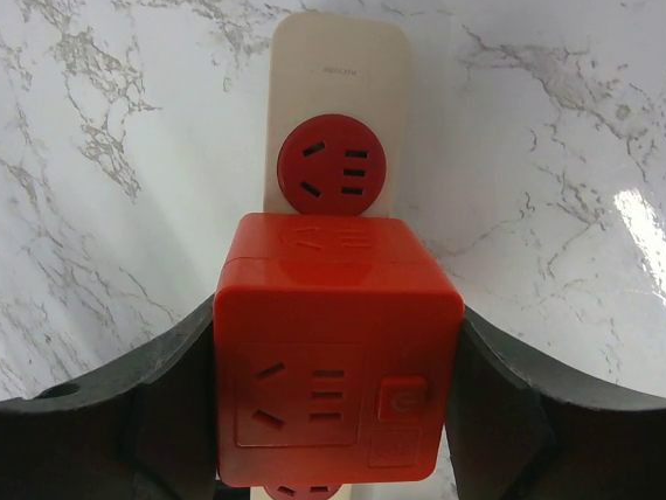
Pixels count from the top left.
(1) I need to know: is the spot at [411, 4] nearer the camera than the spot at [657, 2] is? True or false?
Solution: false
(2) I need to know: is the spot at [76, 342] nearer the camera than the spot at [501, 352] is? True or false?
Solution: false
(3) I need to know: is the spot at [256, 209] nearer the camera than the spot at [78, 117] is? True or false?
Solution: true
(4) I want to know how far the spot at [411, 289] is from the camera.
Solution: 10.9 cm
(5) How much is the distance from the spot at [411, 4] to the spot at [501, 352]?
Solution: 13.1 cm
